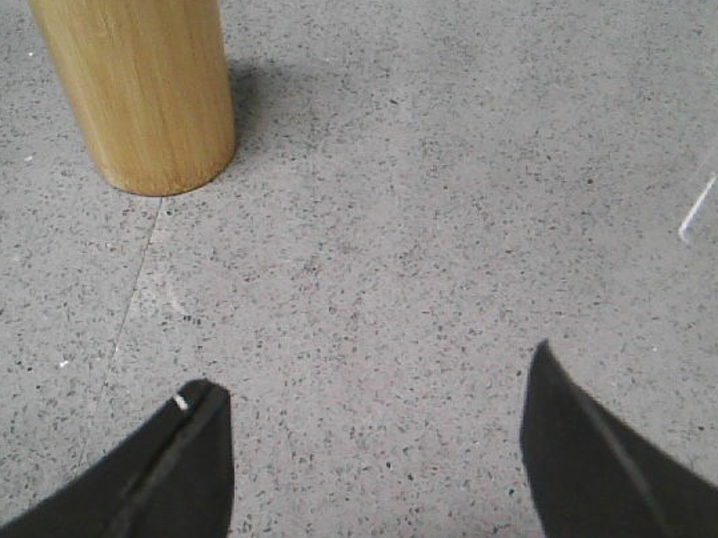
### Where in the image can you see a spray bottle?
not in view

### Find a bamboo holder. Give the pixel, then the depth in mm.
[132, 65], 283 millimetres

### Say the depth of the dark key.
dark key not found

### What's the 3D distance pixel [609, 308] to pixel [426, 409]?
108 millimetres

